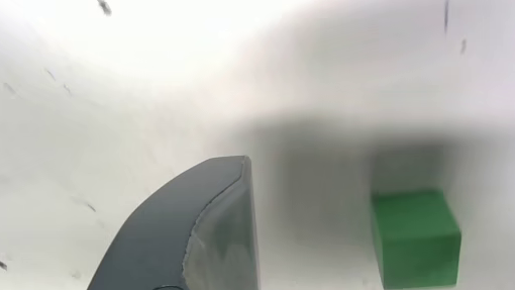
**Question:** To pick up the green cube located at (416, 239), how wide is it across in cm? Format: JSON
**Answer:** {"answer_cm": 4.2}

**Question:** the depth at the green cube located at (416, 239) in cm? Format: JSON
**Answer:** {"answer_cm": 20.4}

